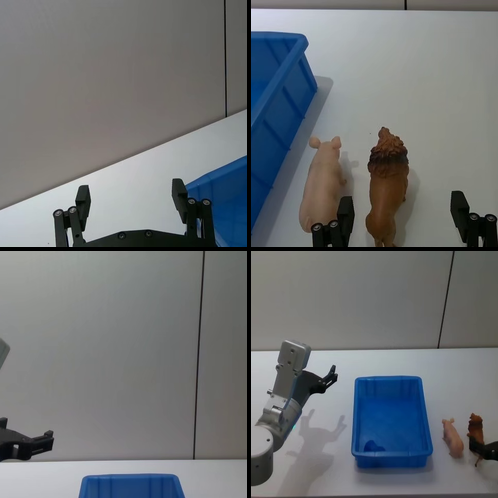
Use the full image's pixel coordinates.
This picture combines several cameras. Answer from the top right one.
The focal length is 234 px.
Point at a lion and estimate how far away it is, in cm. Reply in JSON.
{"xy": [387, 184], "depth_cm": 17.7}
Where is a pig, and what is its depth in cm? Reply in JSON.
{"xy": [323, 184], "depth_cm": 18.5}
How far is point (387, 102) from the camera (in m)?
0.301
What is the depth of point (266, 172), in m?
0.228
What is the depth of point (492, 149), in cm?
25.3
